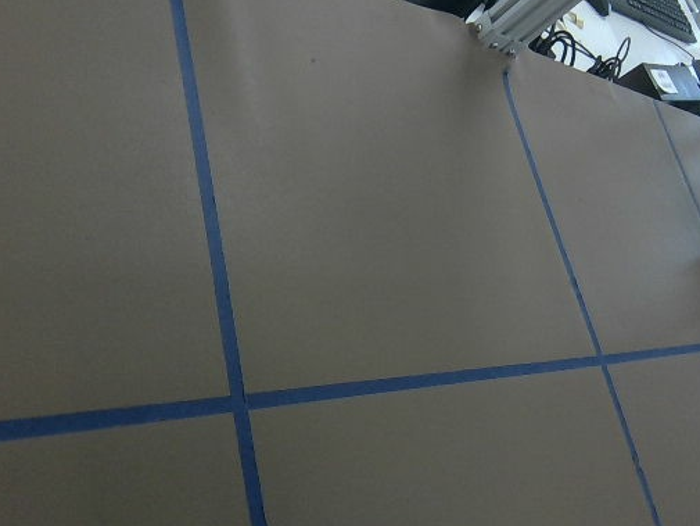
How far back from the lens is the point at (258, 100) in inches? Roughly is fine. Digits only.
=> 19
Farther one, the point at (398, 401) or the point at (609, 136)?
=> point at (609, 136)
Next: the point at (585, 515) or the point at (251, 485), which is closer to the camera?
=> point at (251, 485)
How far back from the lens is the point at (405, 17) in inches? Roughly is fine. Digits only.
=> 26
